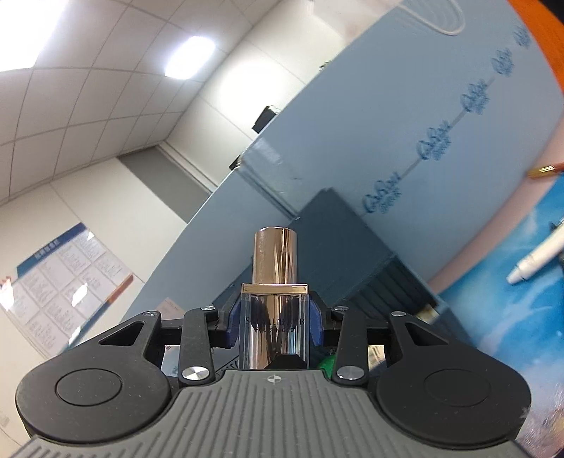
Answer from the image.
Depth-wise, which is further back, the spot at <78, 139> or the spot at <258, 122>?
the spot at <258, 122>

Depth to the spot at <417, 152>, please.
~0.24m

Tell me the distance from the viewpoint to the spot at <193, 183>.
~4.04m

How far is the spot at <78, 139> located from the spot at <417, 152>?
~2.91m

Quick one: the spot at <154, 231> nearer the lens than the spot at <206, 113>? (yes/no)
yes

